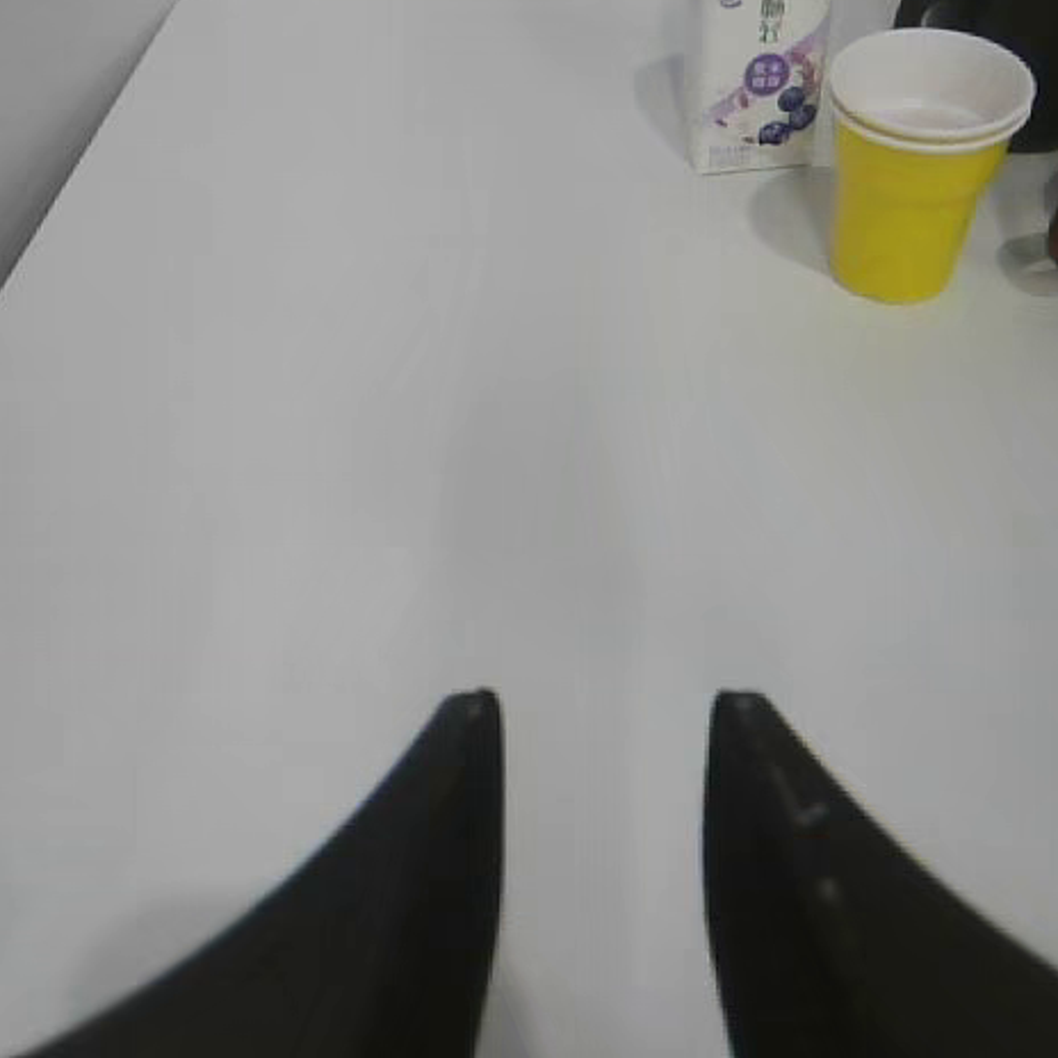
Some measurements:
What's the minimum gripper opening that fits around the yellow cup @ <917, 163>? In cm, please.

5.8 cm

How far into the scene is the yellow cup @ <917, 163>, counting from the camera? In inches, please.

15.5 in

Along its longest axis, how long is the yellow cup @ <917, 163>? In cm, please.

9.9 cm

